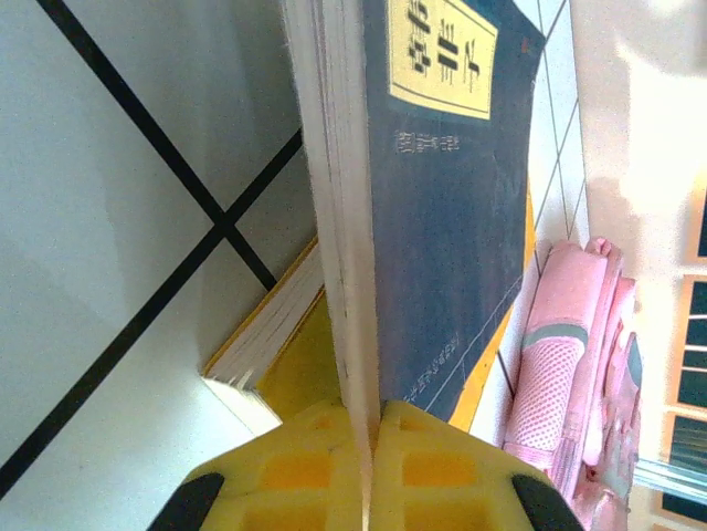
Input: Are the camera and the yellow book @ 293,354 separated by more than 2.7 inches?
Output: Yes.
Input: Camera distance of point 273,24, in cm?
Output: About 11.2 centimeters from the camera.
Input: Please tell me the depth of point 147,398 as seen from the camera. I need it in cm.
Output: I'd estimate 9.2 centimeters.
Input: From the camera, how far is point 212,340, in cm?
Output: It's 10.4 centimeters away.
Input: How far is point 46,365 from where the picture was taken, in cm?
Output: I'd estimate 7.6 centimeters.
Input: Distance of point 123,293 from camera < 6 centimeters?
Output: No.
